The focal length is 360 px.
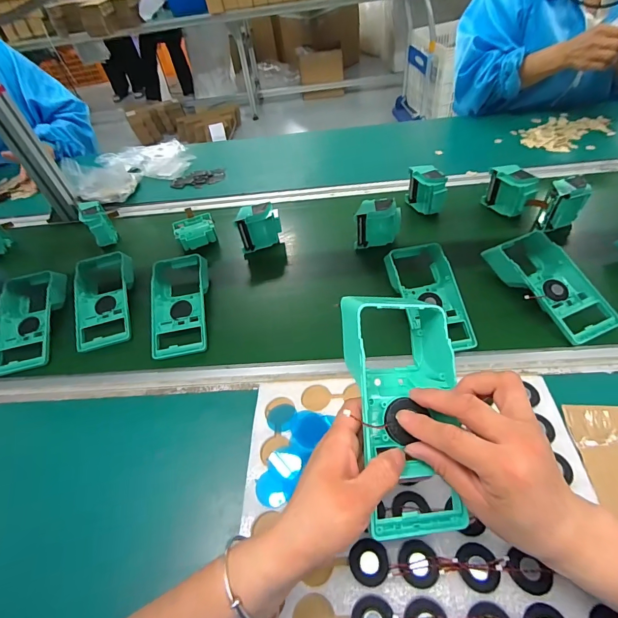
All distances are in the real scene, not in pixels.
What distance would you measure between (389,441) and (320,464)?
65mm

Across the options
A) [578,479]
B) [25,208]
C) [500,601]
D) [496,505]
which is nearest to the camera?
[496,505]

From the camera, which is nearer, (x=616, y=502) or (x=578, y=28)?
(x=616, y=502)

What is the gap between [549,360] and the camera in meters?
0.471

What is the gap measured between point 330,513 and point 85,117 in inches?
56.82

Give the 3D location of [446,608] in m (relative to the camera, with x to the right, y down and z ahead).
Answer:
(0.110, 0.240, 0.291)

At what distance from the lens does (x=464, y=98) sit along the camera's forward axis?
1.010m

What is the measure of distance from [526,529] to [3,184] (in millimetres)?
1381

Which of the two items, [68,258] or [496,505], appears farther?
[68,258]

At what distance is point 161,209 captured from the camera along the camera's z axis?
2.805ft

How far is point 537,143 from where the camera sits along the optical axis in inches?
33.20

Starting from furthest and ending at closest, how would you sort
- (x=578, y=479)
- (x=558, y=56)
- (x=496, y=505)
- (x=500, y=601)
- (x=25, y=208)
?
(x=25, y=208) → (x=558, y=56) → (x=578, y=479) → (x=500, y=601) → (x=496, y=505)

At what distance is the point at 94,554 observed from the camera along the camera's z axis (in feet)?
1.969

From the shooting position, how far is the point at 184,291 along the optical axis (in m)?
0.667

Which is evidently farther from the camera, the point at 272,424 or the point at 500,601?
the point at 272,424

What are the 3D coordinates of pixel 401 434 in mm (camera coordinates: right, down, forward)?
(70, 96, 277)

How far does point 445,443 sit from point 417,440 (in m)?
0.023

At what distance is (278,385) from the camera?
44.4cm

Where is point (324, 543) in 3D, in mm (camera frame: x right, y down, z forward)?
(10, 147, 228)

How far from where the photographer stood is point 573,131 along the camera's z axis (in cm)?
86.9

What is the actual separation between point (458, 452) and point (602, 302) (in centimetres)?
42.5

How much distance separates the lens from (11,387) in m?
0.556

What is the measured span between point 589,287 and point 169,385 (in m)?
0.611
